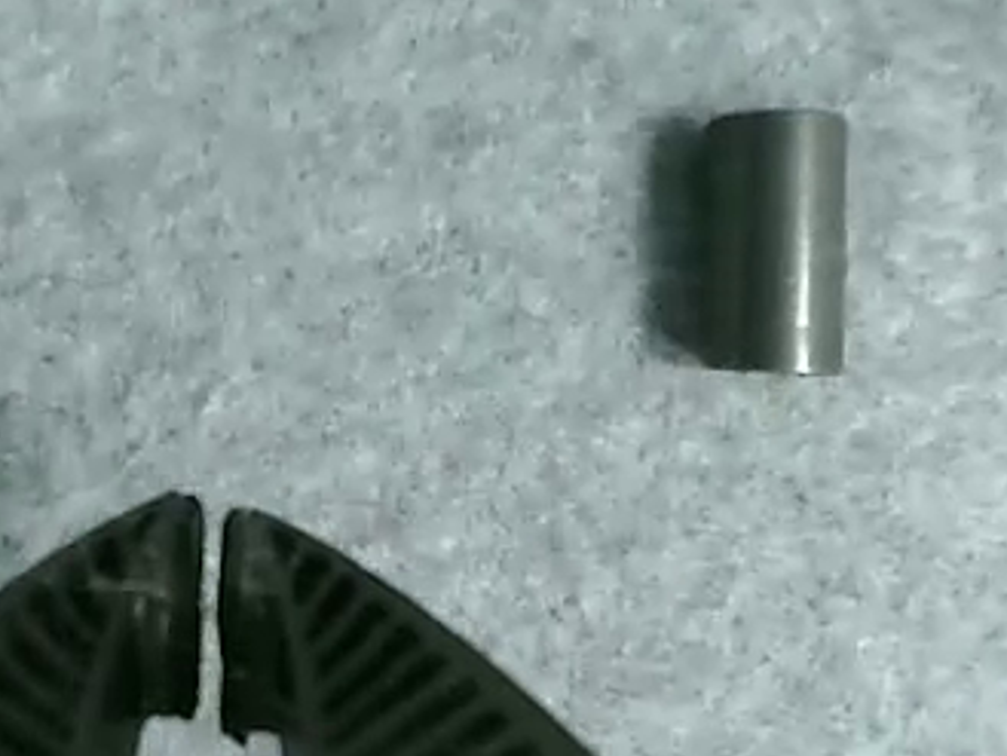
> Set the gripper width for the dark metal sleeve at (775, 163): how wide is it?
17mm
> What length does the dark metal sleeve at (775, 163) have?
33mm
